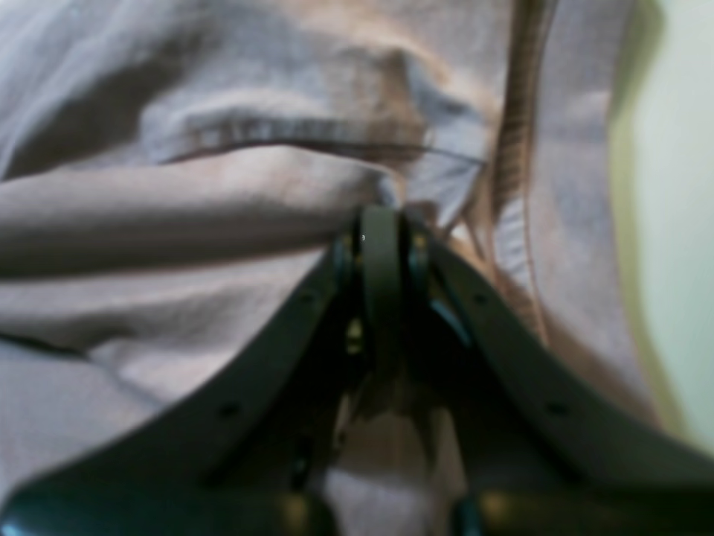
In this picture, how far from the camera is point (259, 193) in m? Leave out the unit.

0.114

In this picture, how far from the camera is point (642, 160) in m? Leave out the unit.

0.119

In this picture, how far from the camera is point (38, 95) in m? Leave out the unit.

0.129

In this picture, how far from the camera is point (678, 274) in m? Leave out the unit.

0.116

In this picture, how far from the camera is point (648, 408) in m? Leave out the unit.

0.114

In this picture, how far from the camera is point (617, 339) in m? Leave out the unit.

0.111

